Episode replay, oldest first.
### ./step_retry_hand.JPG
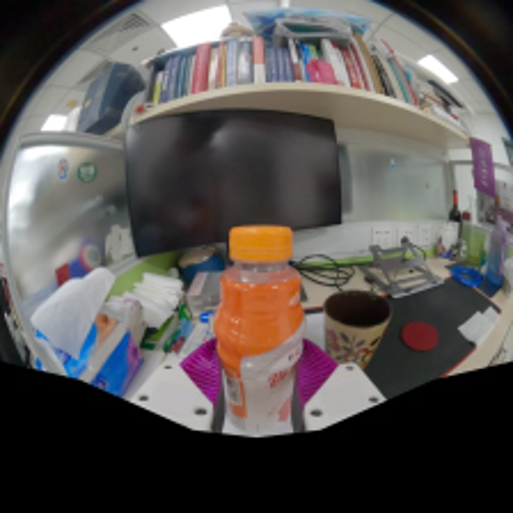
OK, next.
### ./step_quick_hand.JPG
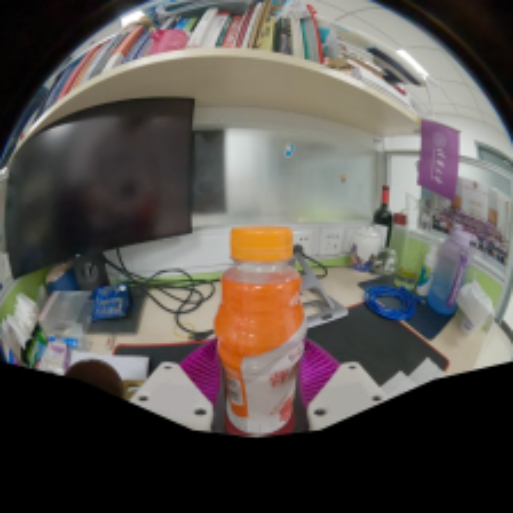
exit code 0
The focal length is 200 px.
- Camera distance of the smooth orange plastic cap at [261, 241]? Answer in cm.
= 9.0
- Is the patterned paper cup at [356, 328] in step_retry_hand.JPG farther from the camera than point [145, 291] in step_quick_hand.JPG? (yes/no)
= no
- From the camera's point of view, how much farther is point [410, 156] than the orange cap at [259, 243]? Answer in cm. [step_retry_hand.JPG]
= 43.1
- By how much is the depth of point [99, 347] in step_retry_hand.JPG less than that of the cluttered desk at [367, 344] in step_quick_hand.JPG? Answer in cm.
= 13.7
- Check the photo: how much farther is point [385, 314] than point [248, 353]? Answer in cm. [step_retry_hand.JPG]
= 11.3
